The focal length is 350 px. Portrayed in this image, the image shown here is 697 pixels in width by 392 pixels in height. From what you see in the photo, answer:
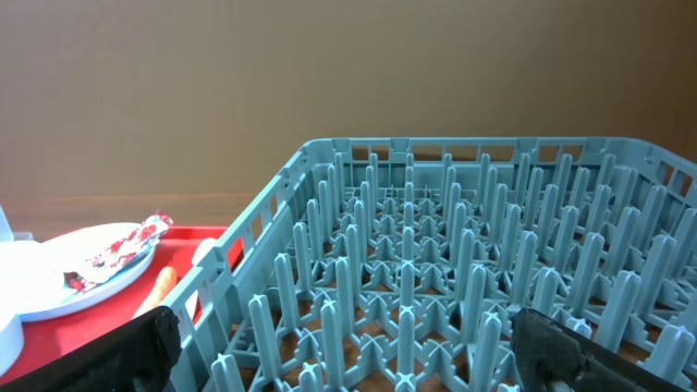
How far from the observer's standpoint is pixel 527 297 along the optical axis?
33.4 centimetres

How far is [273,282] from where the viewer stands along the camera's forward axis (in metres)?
0.393

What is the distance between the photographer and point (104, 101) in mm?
592

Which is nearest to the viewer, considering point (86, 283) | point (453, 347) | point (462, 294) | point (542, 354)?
point (542, 354)

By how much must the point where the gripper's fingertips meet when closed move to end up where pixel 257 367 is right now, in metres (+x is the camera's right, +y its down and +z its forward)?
(-0.073, 0.109, 0.199)

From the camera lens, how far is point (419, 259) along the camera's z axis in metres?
0.407

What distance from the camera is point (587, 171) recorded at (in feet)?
1.649

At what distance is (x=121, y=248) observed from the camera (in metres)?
0.441

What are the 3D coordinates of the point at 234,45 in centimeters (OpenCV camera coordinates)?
(-16.9, -22.9, 53.7)

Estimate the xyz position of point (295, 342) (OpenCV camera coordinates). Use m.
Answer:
(-0.044, 0.133, 0.317)

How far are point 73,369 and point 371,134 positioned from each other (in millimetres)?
546

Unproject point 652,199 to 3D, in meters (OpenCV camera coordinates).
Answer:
(0.373, 0.006, 0.423)

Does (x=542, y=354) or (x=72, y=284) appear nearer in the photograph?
(x=542, y=354)

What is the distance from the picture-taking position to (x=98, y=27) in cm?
54.2

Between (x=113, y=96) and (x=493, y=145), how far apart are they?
622 millimetres

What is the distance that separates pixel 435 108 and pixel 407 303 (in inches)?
13.02

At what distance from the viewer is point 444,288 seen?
14.23 inches

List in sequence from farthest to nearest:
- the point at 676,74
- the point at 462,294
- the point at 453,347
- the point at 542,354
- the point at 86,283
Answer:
the point at 676,74
the point at 86,283
the point at 462,294
the point at 453,347
the point at 542,354

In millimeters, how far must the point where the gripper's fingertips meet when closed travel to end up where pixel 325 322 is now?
169

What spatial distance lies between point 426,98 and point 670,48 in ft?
1.149

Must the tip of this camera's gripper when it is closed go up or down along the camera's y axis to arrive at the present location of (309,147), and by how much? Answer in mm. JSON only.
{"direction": "up", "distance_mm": 109}

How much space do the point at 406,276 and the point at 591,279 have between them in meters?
0.168

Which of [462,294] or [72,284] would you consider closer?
[462,294]

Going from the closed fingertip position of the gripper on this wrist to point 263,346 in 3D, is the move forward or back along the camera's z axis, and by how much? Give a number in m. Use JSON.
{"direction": "forward", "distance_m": 0.170}

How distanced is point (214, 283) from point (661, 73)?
0.671 metres

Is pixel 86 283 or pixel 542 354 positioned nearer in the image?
pixel 542 354

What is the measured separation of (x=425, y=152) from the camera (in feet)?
1.836
